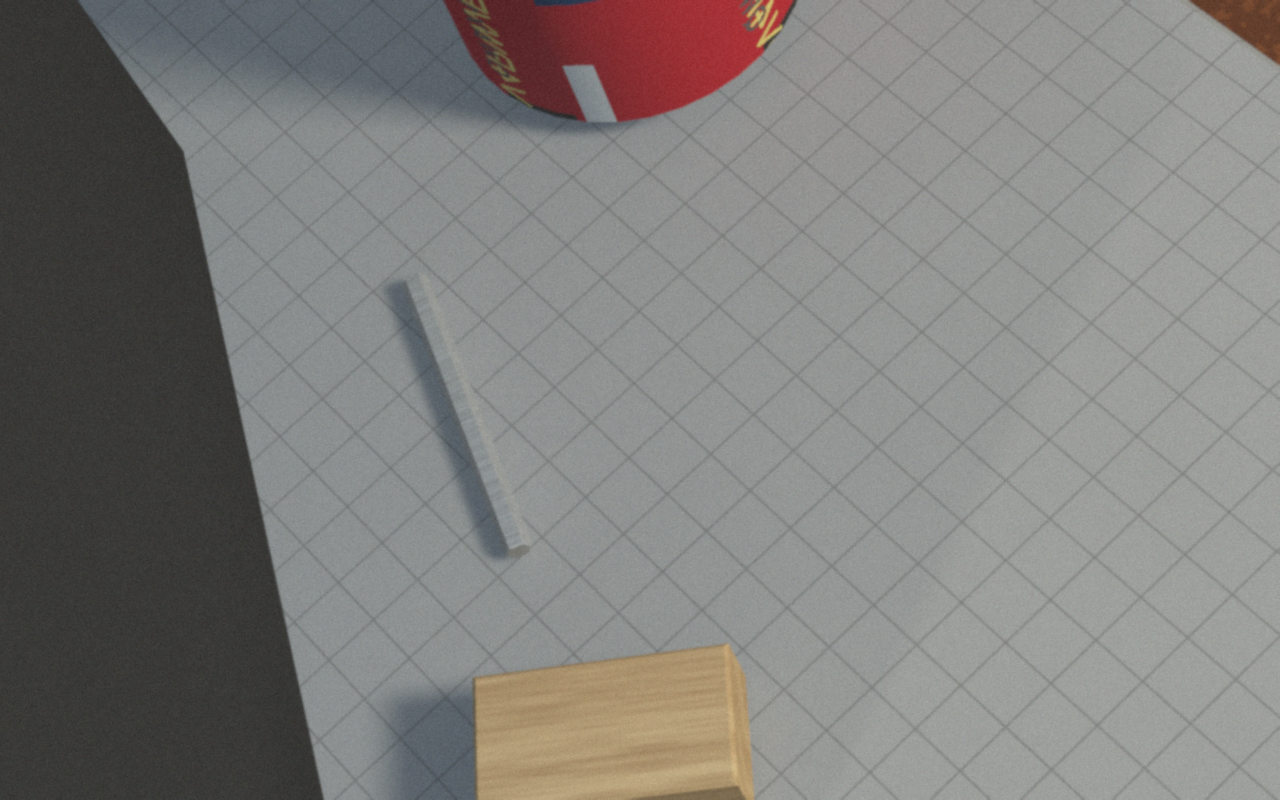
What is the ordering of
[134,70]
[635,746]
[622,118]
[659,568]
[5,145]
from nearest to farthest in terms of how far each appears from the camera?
[5,145]
[635,746]
[659,568]
[622,118]
[134,70]

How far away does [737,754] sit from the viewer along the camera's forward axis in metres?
0.437

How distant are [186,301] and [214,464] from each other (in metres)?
0.037

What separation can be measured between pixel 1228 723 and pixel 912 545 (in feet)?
0.201

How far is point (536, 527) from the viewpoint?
48.0 cm

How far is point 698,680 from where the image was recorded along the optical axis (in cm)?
44.2

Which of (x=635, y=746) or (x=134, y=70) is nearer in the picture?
(x=635, y=746)

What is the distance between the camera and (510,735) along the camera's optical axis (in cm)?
44.5

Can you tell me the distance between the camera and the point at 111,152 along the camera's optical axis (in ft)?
1.561

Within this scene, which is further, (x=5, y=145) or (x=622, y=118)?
(x=622, y=118)

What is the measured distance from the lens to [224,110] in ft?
1.766

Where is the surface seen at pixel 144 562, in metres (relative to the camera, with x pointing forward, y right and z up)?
(0.406, -0.074, -0.024)

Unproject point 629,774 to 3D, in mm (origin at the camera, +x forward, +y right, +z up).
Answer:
(438, -2, -61)

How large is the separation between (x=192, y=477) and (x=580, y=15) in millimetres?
106

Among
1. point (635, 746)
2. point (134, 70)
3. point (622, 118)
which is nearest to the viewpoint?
point (635, 746)

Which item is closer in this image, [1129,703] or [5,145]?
[5,145]

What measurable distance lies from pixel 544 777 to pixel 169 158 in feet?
0.505

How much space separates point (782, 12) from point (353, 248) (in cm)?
9.3

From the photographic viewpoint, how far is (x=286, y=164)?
52.9 centimetres

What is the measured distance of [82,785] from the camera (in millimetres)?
343

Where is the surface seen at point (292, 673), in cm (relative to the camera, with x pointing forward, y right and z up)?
(47.5, -6.1, -4.8)

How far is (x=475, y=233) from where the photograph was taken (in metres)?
0.512

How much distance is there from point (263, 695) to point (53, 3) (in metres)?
0.127
